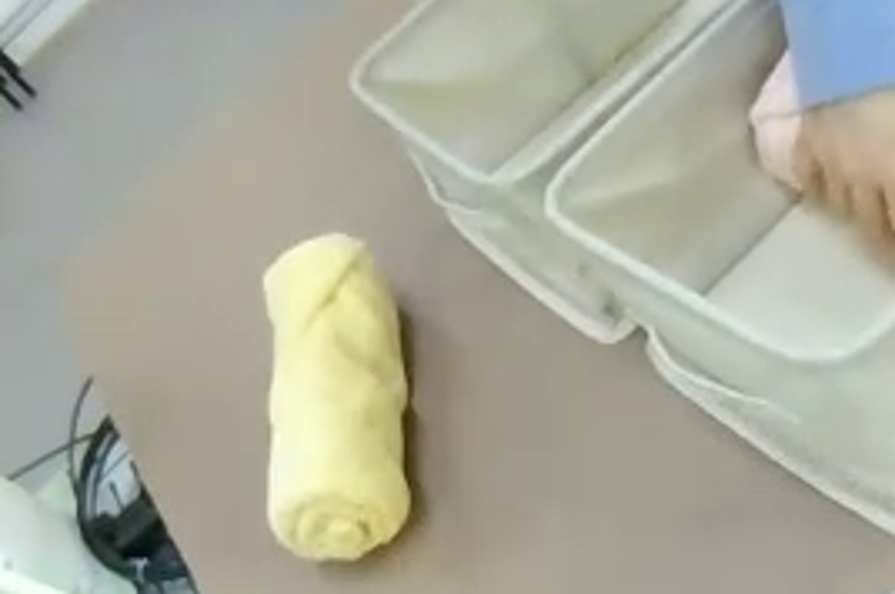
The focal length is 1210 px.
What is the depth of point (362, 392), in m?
0.712
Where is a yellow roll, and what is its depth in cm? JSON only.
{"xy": [335, 485], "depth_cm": 66.2}
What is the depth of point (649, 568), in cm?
63.6
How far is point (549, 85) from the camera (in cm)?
82.8
